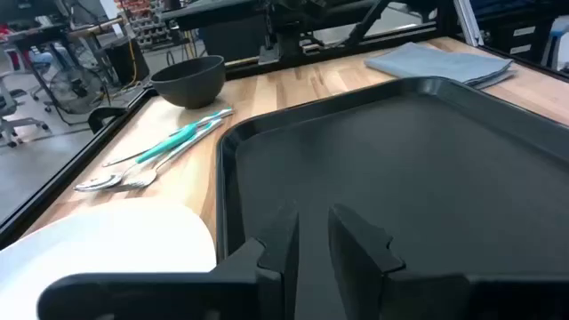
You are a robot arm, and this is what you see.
[request] What would it take, sideways and vertically, for the arm to point at the white plate at <140, 235>? Use a full sentence.
[reply] Before approaching the white plate at <140, 235>, the arm must first move 17.3 cm to the left and 12.9 cm down.
[request] Moving forward 40 cm along where it's aimed, does the hand stay short of the white plate at <140, 235>? Reply YES or NO.
[reply] NO
